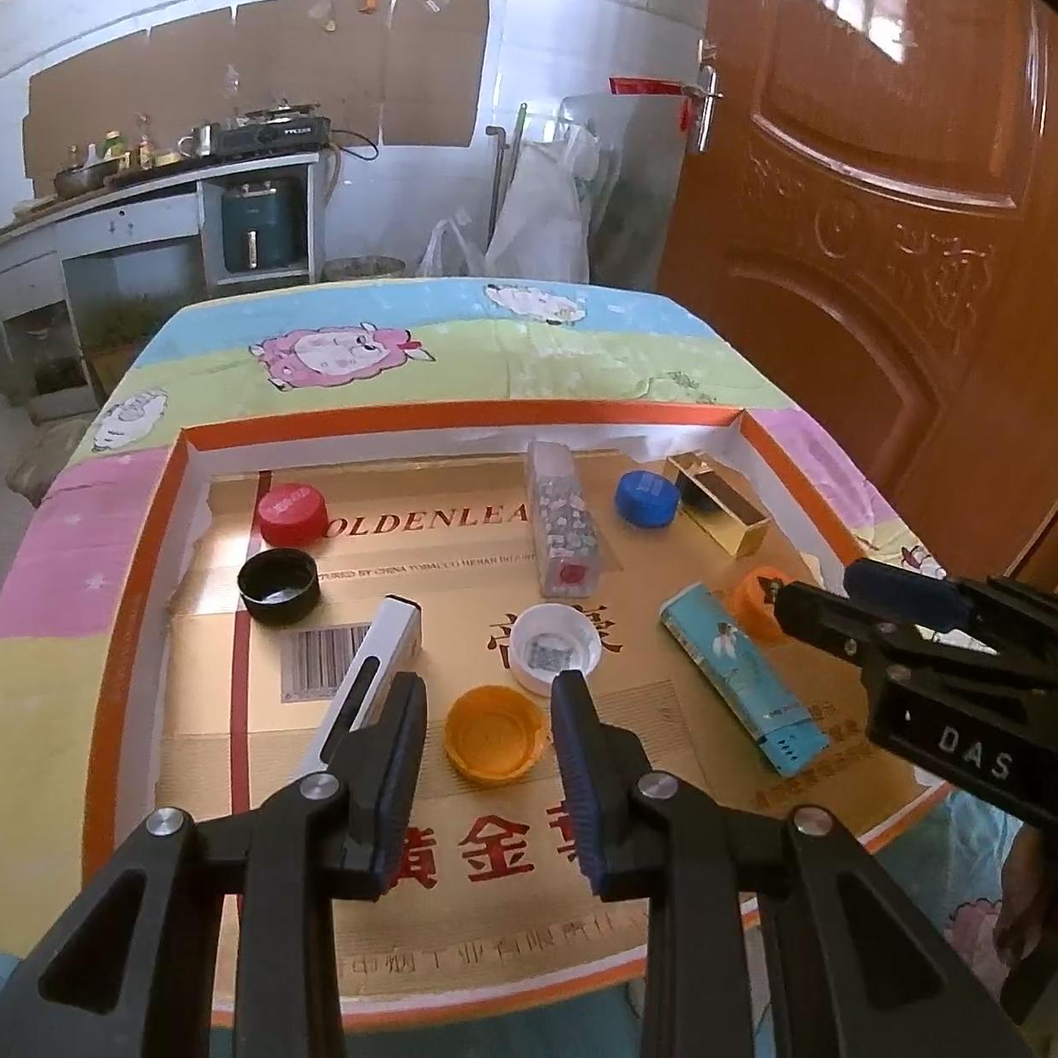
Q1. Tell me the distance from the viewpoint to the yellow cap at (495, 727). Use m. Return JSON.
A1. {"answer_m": 0.153}

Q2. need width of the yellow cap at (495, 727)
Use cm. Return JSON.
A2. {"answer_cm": 3.0}

